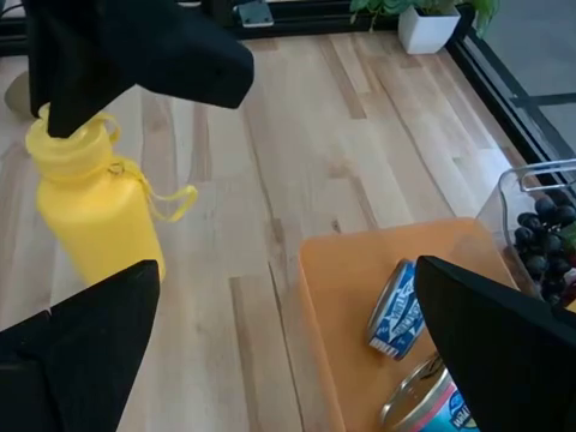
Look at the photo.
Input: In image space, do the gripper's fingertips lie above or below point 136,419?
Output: Above.
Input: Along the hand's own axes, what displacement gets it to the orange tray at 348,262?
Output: Right by 3.1 in, down by 5.2 in, forward by 10.2 in.
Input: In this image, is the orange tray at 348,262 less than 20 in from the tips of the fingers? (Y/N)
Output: Y.
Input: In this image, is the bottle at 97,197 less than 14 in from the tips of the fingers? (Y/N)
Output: Y.
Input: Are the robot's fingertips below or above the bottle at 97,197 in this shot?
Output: Below.
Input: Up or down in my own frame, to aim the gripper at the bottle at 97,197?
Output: Down.
